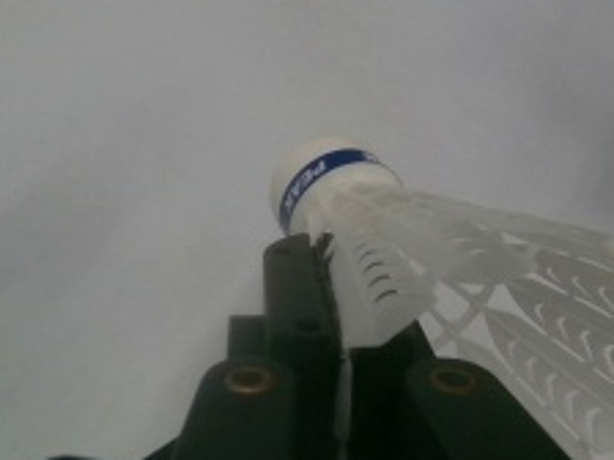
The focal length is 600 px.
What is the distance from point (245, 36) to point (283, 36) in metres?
0.018

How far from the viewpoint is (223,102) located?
0.227 meters

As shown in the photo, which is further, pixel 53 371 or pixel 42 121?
pixel 42 121

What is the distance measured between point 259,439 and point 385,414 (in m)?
0.023

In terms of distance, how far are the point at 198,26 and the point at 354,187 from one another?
16.2cm

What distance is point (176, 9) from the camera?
23.5 cm

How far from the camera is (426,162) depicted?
26.2cm

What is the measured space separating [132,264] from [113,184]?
28mm

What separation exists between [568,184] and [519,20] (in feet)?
0.326

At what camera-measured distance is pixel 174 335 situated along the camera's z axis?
7.21 inches

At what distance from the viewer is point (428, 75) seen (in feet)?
0.936

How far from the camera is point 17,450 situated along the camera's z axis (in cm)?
15.1

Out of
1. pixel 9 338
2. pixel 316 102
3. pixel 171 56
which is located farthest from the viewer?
pixel 316 102

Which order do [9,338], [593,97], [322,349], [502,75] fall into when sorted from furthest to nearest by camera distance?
[593,97], [502,75], [9,338], [322,349]

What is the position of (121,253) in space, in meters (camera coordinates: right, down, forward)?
(-0.059, 0.007, 0.186)

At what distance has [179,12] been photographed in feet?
0.771

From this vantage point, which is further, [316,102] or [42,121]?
[316,102]

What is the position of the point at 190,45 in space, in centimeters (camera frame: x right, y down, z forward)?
(-4.6, -7.2, 23.1)

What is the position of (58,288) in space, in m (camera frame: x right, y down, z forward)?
(-0.075, 0.018, 0.173)

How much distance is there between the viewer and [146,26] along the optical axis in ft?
0.738

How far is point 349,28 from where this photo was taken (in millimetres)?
275

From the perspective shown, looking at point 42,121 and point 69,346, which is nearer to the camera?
point 69,346

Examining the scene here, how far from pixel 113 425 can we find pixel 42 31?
13.8 centimetres
